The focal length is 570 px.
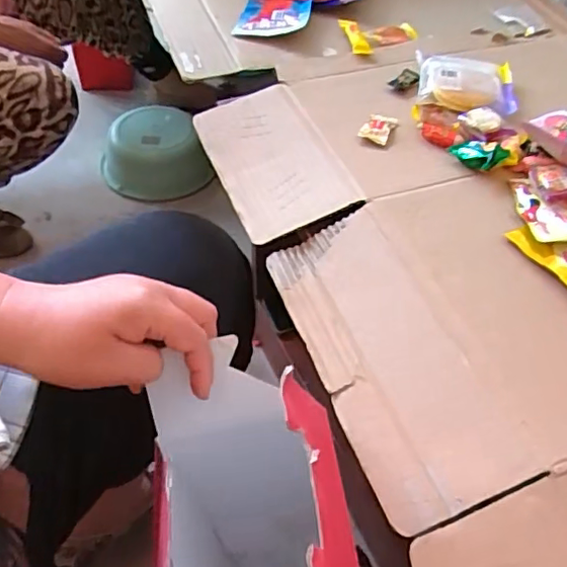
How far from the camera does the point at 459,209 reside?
545mm

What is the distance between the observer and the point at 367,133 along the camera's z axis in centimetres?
61.3

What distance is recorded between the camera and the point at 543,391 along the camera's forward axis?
0.42 metres

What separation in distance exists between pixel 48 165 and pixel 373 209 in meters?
0.89

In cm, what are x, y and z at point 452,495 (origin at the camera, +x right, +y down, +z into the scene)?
(11.8, 14.8, 39.3)

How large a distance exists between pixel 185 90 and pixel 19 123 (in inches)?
25.29

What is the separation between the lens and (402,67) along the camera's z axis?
70.1 cm

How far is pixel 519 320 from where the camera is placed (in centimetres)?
46.5

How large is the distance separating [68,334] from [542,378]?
340 mm

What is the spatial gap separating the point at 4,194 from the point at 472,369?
3.455 feet

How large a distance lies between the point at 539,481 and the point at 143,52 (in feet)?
3.90

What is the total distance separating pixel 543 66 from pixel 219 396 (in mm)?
622

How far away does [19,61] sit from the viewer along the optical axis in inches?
31.69

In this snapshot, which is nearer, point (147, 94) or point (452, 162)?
point (452, 162)

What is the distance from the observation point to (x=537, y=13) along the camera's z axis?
0.81 m

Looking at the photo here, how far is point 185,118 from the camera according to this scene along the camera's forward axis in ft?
4.11

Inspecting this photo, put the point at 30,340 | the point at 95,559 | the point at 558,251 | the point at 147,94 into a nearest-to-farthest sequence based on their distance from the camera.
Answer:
the point at 30,340 < the point at 558,251 < the point at 95,559 < the point at 147,94

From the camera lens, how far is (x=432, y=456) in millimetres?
413

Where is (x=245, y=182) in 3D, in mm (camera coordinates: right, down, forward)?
(-39, -107, 605)

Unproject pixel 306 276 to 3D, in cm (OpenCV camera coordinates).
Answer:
(2.2, -0.6, 52.4)

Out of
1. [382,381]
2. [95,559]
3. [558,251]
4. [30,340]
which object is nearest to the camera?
[30,340]

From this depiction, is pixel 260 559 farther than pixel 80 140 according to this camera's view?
No

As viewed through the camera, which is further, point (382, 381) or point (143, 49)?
point (143, 49)
